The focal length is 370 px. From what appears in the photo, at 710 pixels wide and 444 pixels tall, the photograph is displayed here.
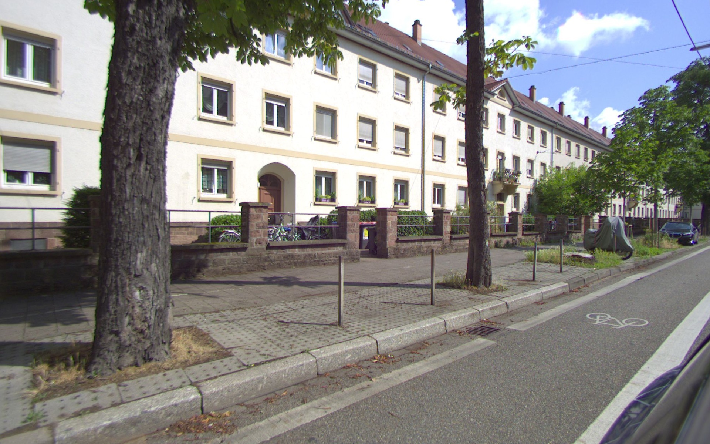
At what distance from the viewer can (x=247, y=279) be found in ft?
25.5

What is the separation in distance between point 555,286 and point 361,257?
215 inches

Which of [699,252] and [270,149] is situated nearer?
[270,149]

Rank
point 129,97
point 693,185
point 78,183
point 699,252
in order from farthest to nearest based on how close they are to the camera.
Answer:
point 693,185 → point 699,252 → point 78,183 → point 129,97

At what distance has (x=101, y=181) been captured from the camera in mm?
11839

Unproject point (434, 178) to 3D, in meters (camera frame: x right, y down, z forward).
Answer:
(5.30, -2.39, 23.14)

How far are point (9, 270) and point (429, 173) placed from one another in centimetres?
2018

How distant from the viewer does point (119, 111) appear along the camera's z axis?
127 inches

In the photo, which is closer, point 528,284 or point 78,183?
point 528,284

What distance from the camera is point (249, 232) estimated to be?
8.73 m

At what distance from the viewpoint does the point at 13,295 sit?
599 centimetres

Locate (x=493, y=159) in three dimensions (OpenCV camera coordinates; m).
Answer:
(10.95, -4.25, 27.97)

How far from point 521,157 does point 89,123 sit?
29912 millimetres

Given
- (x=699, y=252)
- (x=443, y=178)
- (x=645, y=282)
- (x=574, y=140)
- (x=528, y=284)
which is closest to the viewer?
(x=528, y=284)

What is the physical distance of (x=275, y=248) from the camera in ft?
30.1

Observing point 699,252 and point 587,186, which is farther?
point 587,186

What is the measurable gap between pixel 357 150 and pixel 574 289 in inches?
497

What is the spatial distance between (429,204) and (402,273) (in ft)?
47.4

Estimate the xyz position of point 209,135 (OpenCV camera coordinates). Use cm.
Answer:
(-539, -302, 1405)

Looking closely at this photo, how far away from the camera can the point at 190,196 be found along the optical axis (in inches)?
537

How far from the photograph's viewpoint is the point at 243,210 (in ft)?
29.3

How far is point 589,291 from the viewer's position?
26.6ft

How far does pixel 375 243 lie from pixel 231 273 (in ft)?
18.4
